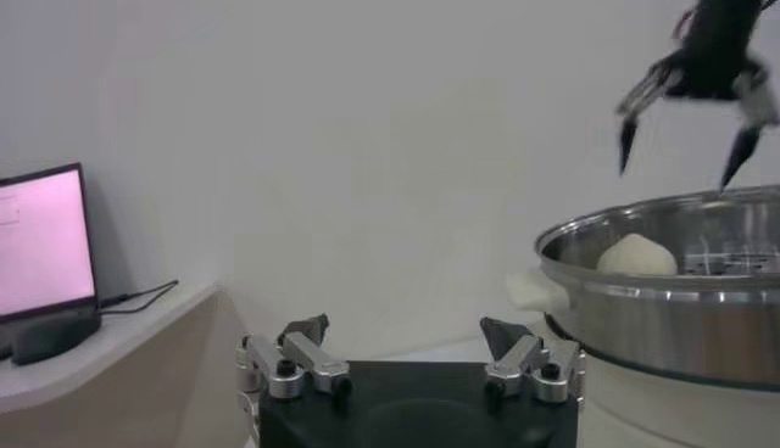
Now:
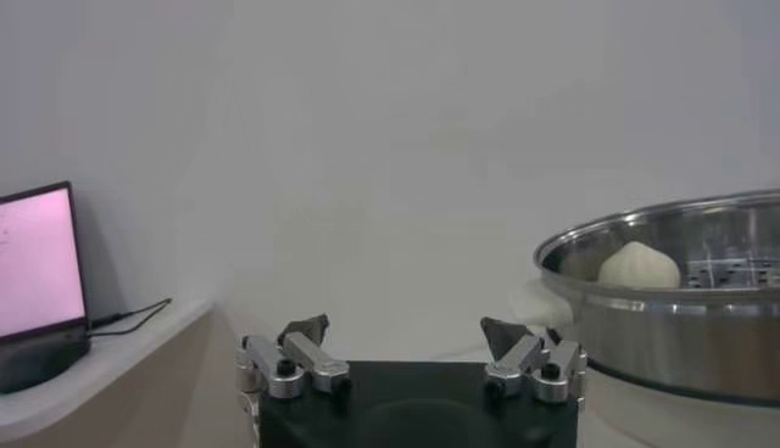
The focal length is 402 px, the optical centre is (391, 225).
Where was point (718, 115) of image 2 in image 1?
[722, 112]
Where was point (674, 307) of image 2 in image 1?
[668, 294]
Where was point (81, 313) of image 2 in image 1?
[90, 292]
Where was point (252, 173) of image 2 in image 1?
[259, 159]
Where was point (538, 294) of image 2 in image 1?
[536, 281]
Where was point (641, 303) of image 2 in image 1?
[637, 290]
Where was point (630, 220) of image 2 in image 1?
[629, 213]
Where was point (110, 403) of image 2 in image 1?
[116, 381]
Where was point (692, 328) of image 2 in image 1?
[685, 313]
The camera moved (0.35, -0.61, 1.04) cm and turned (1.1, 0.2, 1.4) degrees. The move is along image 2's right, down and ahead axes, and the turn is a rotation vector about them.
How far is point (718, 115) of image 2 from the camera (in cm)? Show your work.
Same point in image 1: (722, 112)
Lens distortion: small
With the camera's turn undone = (722, 112) rotated by (-1.1, -0.2, -1.4) degrees = (715, 113)
Disparity in x = 715 - 718 = -3 px, too small to triangulate
Depth ~ 61.4 cm
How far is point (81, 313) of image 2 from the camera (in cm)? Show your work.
Same point in image 1: (90, 292)
Lens distortion: small
With the camera's turn undone = (90, 292) rotated by (-1.1, -0.2, -1.4) degrees = (89, 308)
Disparity in x = 89 - 81 = 8 px, too small to triangulate
Depth ~ 62.1 cm
